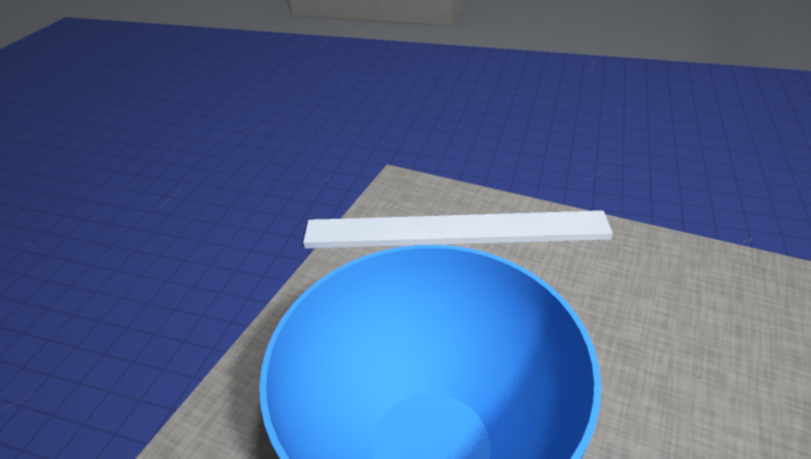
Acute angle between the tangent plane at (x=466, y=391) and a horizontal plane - 44 degrees
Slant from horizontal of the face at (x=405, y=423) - 0 degrees
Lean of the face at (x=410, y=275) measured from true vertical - 10 degrees
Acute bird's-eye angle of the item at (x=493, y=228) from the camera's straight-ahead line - 87 degrees
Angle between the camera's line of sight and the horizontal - 41 degrees
